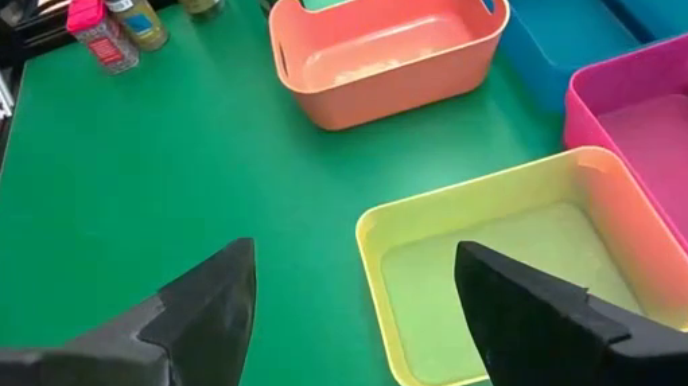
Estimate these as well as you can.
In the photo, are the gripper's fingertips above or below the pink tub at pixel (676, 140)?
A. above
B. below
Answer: B.
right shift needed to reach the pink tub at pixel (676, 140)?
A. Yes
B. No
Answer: A.
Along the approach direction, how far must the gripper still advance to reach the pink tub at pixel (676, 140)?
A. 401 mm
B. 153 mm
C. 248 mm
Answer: C.
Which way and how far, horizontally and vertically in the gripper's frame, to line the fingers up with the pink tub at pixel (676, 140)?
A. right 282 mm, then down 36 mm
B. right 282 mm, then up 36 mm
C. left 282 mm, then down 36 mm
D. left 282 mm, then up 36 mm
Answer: A.
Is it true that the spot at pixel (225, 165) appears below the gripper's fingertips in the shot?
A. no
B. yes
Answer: A.
